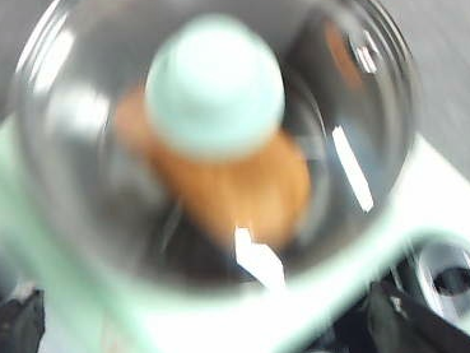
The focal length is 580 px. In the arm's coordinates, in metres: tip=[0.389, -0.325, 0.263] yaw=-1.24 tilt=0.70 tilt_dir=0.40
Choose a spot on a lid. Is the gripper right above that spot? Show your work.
Lid: at (214, 103)
Where the gripper would land: (231, 343)
Offset right in the picture ≈ -0.002 m
Offset up in the picture ≈ 0.069 m
Picture right, in the arm's axes = (cos(yaw), sin(yaw)) = (cos(-1.24), sin(-1.24)) = (0.325, -0.946)
Picture up, in the arm's axes = (-sin(yaw), cos(yaw)) = (0.946, 0.325)
Move = offset right × picture right + offset up × picture up = -0.002 × (0.325, -0.946) + 0.069 × (0.946, 0.325) = (0.065, 0.024) m
Target = tip + move = (0.389, -0.325) + (0.065, 0.024) = (0.454, -0.301) m
Length of the move = √(0.065² + 0.024²) = 0.069 m
Lined up (within 0.02 m)? 0.069 ≥ 0.02, so no
